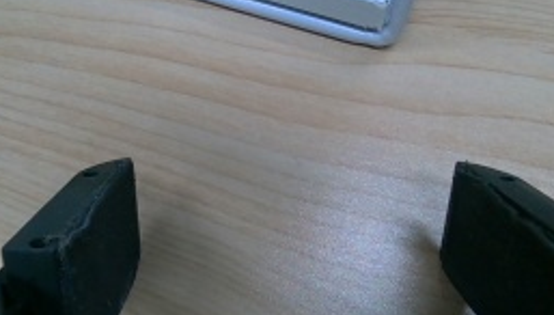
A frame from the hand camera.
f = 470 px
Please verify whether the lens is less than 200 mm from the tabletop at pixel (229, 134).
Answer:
yep
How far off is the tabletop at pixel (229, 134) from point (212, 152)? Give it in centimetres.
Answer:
roughly 0.7 cm
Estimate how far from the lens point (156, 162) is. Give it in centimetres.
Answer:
It's roughly 11.5 cm from the lens.
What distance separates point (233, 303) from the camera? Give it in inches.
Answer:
3.9 in from the camera.
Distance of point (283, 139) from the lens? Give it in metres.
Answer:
Point (283, 139) sits about 0.120 m away.
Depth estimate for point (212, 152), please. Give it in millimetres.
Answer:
Close to 117 mm.
